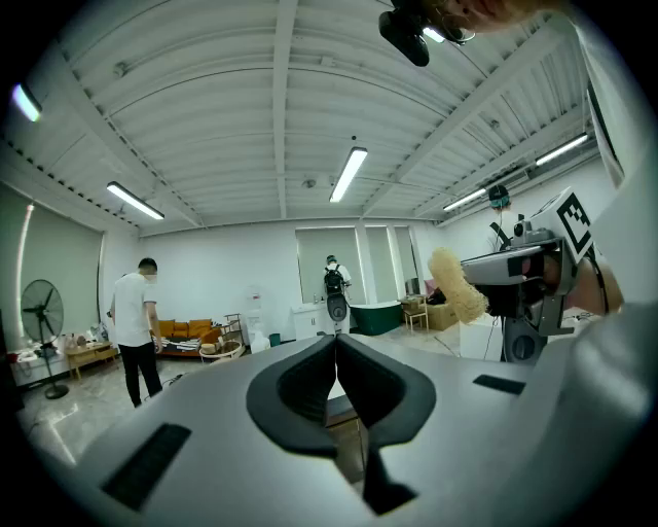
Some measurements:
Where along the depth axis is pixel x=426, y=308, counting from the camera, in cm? 253.4 cm.
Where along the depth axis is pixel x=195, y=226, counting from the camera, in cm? 262.5 cm.
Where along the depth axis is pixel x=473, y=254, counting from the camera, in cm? 390.4 cm.
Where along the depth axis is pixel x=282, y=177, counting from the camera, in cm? 192.8 cm.
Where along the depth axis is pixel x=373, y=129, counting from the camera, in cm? 150.4 cm.
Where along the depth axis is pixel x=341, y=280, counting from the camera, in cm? 255.9 cm.
